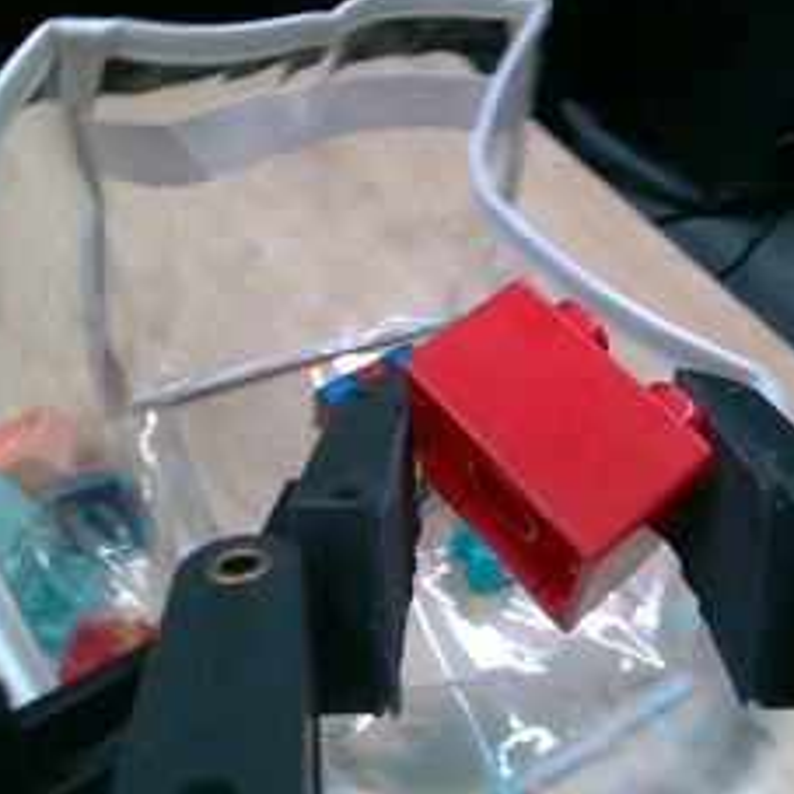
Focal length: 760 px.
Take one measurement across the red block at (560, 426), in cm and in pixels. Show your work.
Physical size ≈ 2.7 cm
Edges: (462, 517), (624, 368)
Size in the image = √((624 - 462)² + (517 - 368)²) = 220 px
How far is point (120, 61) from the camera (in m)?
0.222
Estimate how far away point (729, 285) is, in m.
1.638
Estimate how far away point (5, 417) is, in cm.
36.7
